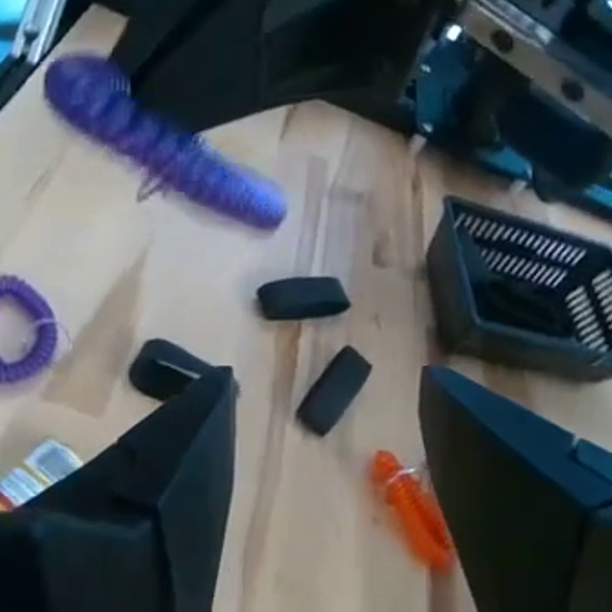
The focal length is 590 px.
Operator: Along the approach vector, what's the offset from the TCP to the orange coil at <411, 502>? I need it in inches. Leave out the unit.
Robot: 6.1
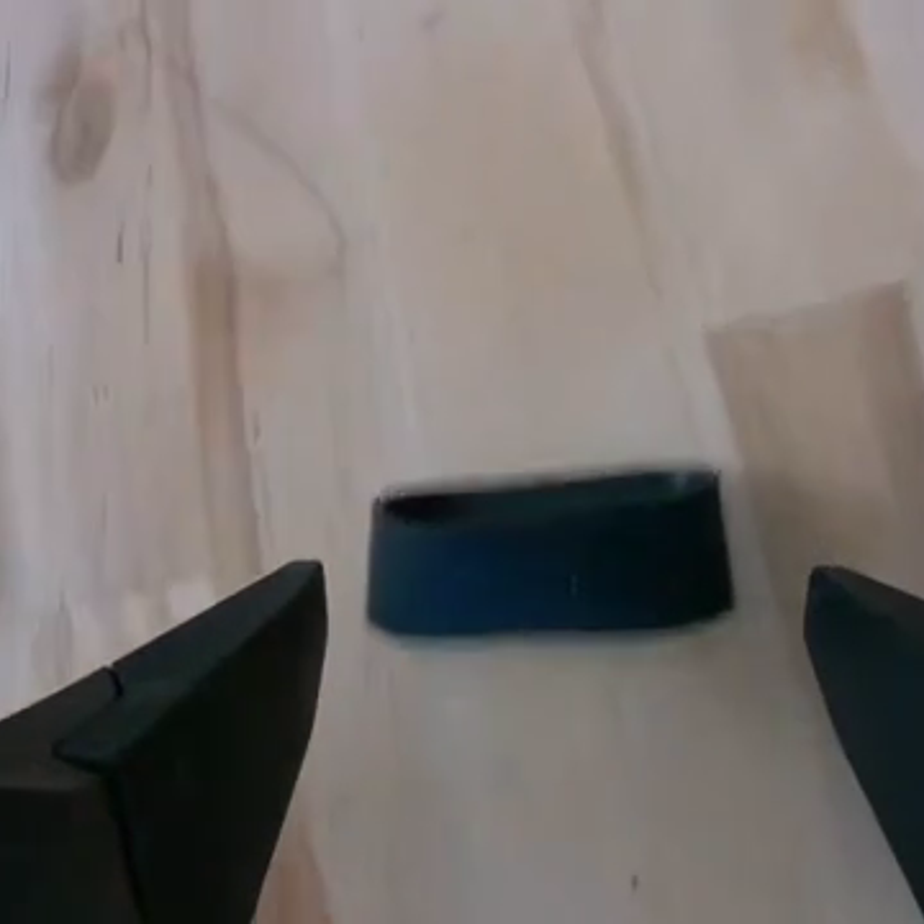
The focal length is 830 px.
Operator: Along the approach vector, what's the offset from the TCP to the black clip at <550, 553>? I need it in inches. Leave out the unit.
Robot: 0.3
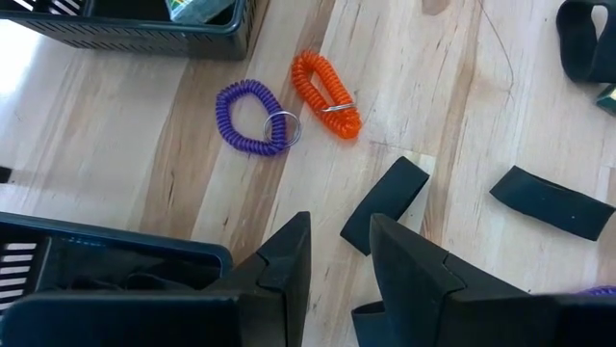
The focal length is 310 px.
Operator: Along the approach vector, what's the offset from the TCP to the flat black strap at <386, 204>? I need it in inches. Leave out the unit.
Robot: 2.5
